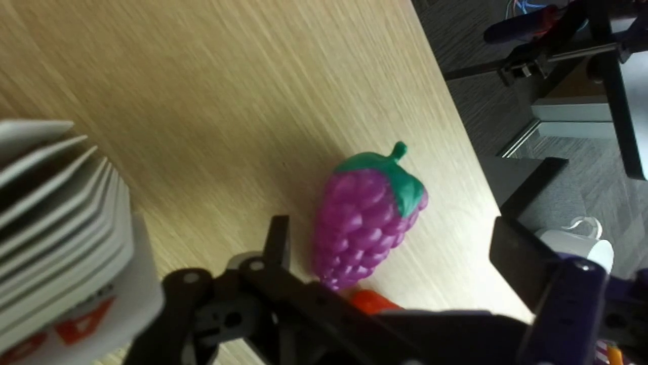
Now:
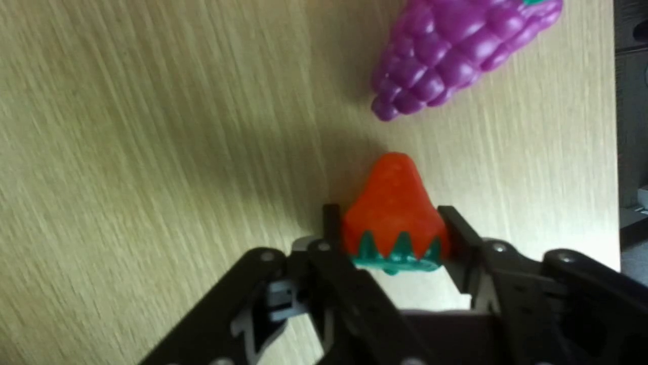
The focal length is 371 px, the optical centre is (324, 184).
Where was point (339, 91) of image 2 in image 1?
hidden
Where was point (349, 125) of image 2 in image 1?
hidden
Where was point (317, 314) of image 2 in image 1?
on the gripper
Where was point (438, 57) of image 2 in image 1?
[357, 259]
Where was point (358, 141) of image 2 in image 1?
hidden
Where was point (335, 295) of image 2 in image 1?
on the gripper
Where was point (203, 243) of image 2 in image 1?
out of view
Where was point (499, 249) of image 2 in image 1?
on the gripper
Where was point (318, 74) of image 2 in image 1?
hidden
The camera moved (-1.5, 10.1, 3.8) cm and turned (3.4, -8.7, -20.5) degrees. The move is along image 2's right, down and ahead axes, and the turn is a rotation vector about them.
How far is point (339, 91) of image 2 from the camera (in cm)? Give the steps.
Match in image 1: hidden, so can't triangulate
Depth by eye ≈ 16.1 cm
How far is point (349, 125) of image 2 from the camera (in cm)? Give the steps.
Match in image 1: hidden, so can't triangulate
Depth by eye ≈ 16.5 cm
